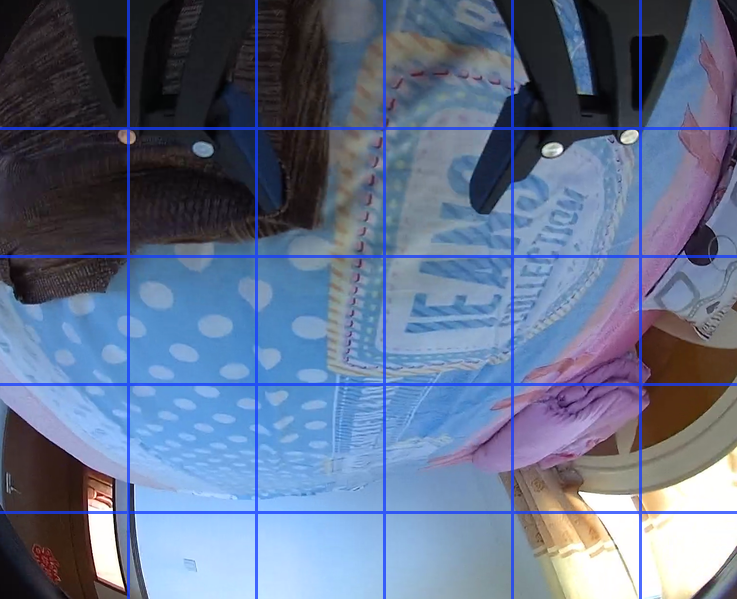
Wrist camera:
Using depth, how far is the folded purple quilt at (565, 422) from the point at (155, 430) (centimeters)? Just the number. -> 83.9
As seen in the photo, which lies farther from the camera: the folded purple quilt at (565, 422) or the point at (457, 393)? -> folded purple quilt at (565, 422)
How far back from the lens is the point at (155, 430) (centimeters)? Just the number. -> 33.8
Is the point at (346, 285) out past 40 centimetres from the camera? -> no
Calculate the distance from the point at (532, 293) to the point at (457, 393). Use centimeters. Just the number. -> 20.5
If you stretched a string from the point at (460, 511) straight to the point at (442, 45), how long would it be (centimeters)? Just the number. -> 221.9
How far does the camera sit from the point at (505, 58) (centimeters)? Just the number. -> 11.1
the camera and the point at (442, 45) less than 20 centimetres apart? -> yes
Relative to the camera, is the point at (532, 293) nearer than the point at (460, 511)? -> yes
